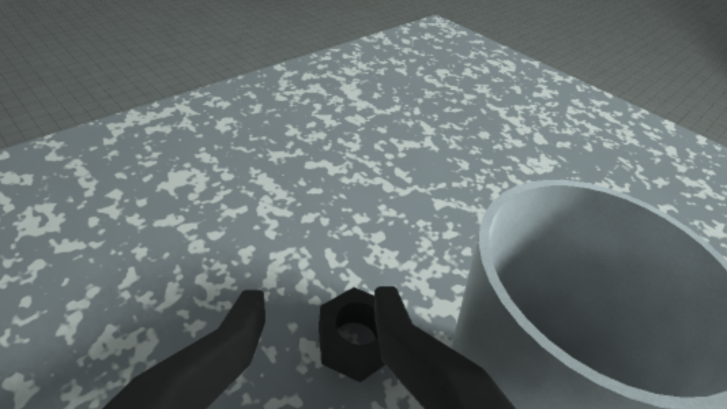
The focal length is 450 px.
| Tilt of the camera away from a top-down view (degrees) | 46 deg |
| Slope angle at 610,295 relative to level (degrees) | 83 deg |
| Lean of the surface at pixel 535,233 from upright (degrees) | 7 deg |
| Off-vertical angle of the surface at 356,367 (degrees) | 1 deg |
